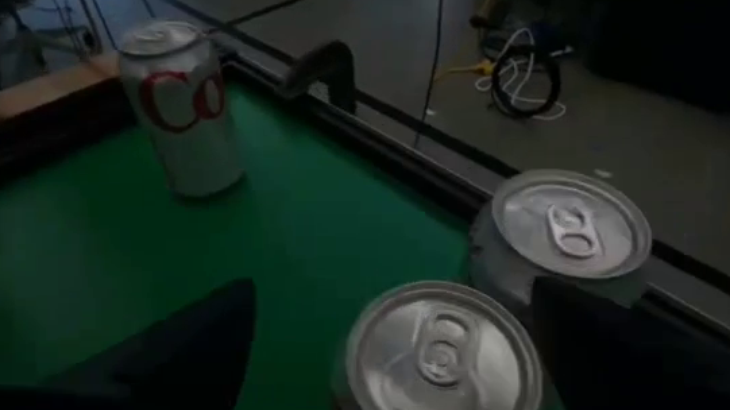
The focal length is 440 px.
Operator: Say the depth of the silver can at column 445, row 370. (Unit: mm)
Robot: ~122 mm.
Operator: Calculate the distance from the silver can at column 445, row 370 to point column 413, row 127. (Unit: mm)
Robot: ~1868 mm.
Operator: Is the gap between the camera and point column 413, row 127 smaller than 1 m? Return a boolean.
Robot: False
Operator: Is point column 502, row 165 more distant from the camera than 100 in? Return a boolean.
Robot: False
